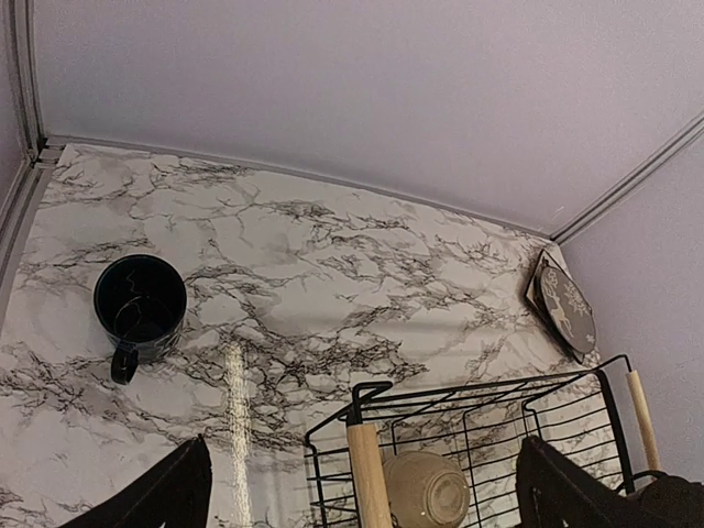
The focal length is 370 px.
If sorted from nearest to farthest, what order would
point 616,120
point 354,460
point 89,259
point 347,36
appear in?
point 354,460, point 89,259, point 347,36, point 616,120

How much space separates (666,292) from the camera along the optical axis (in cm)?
65.6

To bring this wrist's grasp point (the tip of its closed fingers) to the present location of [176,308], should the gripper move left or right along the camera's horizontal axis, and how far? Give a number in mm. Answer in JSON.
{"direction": "left", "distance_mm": 180}

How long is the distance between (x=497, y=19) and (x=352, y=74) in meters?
0.220

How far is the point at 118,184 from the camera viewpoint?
426 mm

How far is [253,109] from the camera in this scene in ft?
1.591

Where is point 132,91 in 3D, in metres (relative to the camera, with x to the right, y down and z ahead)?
(-0.312, -0.247, 0.405)

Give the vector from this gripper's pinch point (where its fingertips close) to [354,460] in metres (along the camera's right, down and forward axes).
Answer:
(-0.004, 0.064, 0.117)

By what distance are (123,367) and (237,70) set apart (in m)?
0.383

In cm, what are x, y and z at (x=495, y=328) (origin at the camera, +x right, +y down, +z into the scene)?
(24.1, 10.1, 62.2)

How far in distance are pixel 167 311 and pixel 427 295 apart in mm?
385

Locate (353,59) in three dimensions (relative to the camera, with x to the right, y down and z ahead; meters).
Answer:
(-0.007, -0.284, 0.444)

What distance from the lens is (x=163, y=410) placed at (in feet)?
1.080

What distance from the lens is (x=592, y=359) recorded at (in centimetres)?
74.0

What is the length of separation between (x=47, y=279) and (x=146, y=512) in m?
0.411

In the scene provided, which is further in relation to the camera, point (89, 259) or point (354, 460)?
point (89, 259)

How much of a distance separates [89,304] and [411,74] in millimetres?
511

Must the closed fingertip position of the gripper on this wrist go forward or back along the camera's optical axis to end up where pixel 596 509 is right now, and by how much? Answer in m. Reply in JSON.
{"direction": "back", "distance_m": 0.041}

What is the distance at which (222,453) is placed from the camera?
33.6 centimetres

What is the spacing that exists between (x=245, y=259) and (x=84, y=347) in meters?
0.231

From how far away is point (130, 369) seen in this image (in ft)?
0.942

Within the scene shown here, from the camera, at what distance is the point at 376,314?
0.519 meters

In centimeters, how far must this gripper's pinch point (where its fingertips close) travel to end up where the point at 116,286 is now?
31.8

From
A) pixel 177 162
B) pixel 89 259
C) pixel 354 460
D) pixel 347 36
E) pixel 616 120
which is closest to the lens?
pixel 354 460

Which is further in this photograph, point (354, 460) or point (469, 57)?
point (469, 57)

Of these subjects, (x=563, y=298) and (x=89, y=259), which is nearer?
(x=89, y=259)

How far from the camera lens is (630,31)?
1.316 feet
